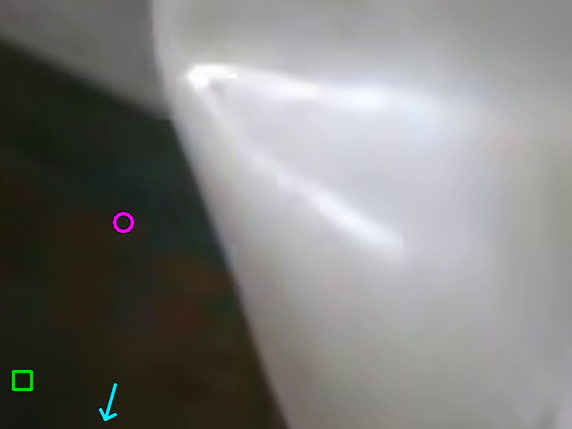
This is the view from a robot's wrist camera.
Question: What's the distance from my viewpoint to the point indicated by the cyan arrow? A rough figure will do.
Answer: Somewhere near 50 centimeters.

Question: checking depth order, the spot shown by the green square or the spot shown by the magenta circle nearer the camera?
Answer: The spot shown by the green square, it seems.

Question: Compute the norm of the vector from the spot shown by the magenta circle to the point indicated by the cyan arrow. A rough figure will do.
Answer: Somewhere around 13 centimeters.

